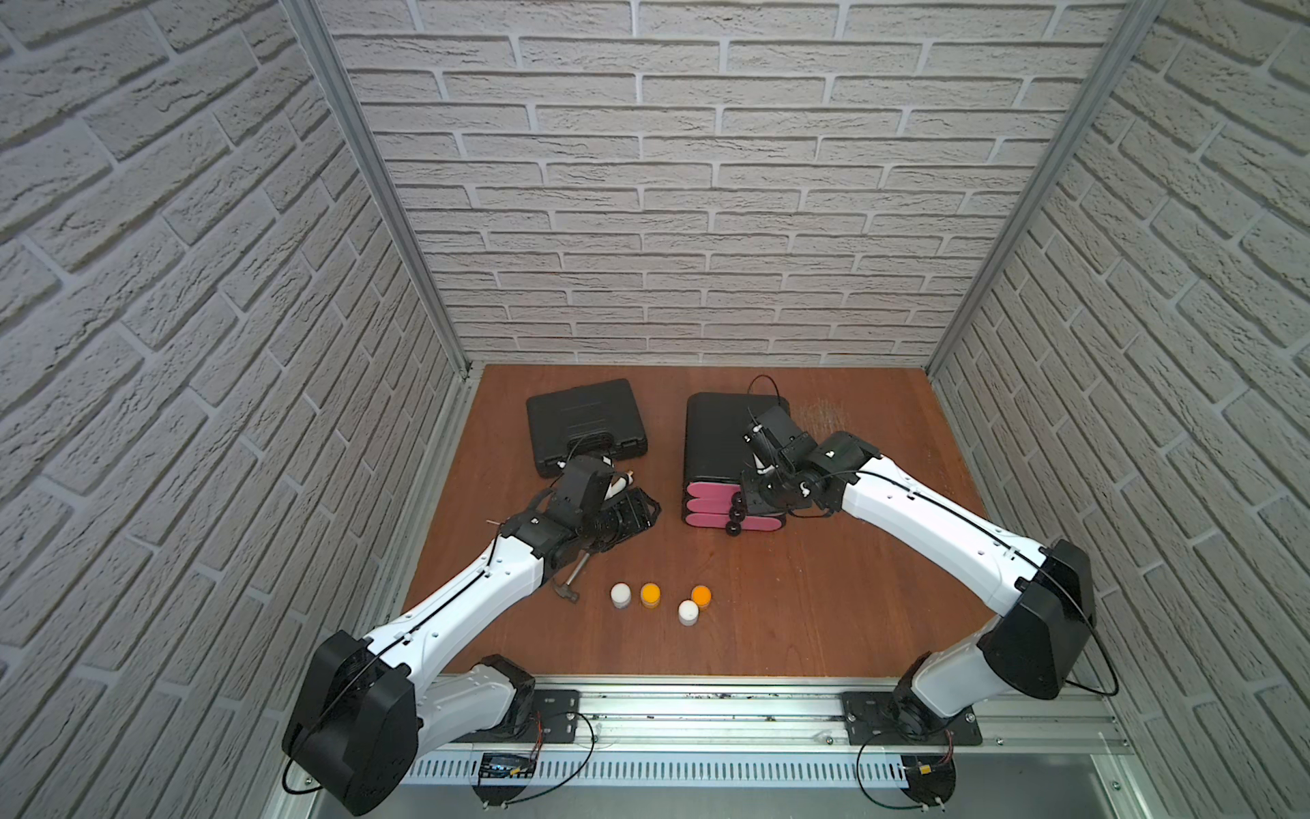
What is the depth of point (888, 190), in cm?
92.6
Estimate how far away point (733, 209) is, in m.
0.954
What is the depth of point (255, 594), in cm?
65.2
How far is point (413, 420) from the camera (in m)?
1.050
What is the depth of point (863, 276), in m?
1.074
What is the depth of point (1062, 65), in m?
0.770
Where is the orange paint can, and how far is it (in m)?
(701, 594), 0.856 m
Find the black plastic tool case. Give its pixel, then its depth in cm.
(609, 411), 107.6 cm
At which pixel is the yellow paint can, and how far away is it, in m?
(650, 596), 0.845 m
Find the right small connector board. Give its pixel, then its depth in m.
(930, 777), 0.725 m
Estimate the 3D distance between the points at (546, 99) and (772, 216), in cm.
45.2
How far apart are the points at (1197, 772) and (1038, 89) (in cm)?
100.5
